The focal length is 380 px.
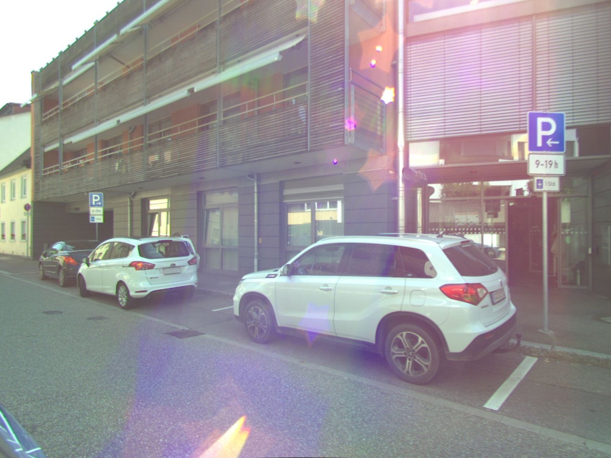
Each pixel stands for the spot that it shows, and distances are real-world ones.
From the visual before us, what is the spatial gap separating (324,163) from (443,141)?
300 centimetres

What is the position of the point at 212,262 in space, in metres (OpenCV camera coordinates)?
(-3.52, 1.23, 14.38)

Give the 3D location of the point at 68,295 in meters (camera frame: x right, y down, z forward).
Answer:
(-6.61, 1.82, 10.62)

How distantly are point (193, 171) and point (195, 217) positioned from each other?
2.93m

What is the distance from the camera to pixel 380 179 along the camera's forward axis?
30.4 ft

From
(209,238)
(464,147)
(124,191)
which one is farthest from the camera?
(124,191)

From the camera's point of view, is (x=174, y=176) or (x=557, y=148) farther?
(x=174, y=176)

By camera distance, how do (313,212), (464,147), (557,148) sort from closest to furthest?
(557,148)
(464,147)
(313,212)

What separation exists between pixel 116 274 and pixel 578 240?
41.2ft

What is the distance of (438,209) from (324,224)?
4.01m

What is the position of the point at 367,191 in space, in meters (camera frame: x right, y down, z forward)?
(1.55, -0.92, 9.47)

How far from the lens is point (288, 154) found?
9149 millimetres

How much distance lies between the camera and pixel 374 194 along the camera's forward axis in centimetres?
935

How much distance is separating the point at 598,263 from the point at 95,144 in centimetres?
2186

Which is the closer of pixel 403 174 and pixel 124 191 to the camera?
pixel 403 174

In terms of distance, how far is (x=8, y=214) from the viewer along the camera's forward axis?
24.8m

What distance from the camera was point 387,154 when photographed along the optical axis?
9.22 metres

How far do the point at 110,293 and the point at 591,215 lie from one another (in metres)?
11.8

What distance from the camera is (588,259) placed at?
10.1 meters

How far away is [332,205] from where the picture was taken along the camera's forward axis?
10.9m

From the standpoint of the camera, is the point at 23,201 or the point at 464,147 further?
the point at 23,201

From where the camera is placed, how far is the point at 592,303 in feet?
25.1

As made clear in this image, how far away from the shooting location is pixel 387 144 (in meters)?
9.22
